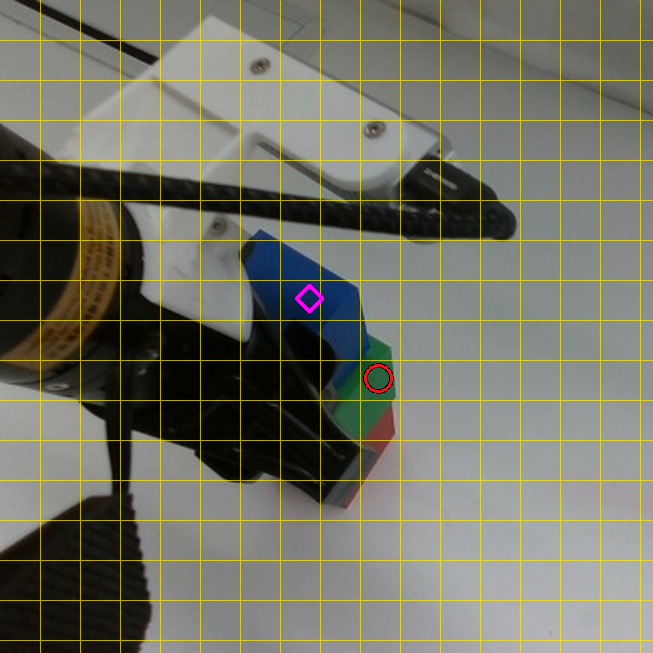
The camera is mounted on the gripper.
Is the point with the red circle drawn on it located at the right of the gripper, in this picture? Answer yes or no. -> No.
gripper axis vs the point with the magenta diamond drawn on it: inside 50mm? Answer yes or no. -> No.
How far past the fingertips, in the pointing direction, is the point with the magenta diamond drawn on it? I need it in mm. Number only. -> 211
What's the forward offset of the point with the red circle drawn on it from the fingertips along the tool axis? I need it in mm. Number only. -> 254
